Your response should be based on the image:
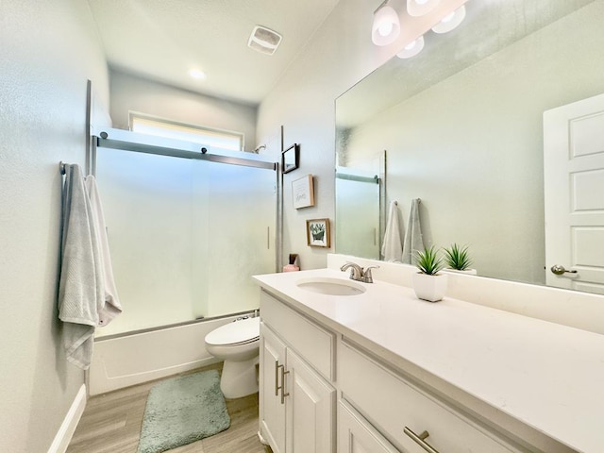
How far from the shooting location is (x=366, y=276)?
46.9 inches

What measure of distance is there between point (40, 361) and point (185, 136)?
7.71 ft

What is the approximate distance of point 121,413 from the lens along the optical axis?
1.48 metres

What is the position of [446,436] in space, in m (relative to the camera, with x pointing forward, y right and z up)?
(0.43, 0.26, -0.38)

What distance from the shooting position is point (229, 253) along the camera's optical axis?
232 centimetres

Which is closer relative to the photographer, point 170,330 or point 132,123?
point 170,330

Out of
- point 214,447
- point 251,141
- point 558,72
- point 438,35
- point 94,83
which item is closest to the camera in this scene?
point 558,72

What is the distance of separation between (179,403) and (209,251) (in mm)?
1167

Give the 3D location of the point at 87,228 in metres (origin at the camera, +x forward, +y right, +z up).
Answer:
(1.17, -1.08, -0.01)

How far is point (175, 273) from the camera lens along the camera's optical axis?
211 centimetres

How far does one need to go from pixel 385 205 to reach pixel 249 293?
5.53 ft

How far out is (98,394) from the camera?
1666mm

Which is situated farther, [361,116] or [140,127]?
[140,127]

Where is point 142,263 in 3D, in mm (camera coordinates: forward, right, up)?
(1990, -1360, -319)

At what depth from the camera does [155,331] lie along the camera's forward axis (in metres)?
1.91

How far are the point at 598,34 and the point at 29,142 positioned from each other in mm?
1911

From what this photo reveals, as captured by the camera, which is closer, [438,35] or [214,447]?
[438,35]

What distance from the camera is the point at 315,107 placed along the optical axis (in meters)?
1.79

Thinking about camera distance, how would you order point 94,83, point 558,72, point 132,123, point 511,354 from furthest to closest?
point 132,123
point 94,83
point 558,72
point 511,354

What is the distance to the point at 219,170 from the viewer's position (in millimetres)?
2314

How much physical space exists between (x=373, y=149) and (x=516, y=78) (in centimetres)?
63

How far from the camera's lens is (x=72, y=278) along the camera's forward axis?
43.2 inches

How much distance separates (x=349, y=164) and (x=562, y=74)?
36.3 inches
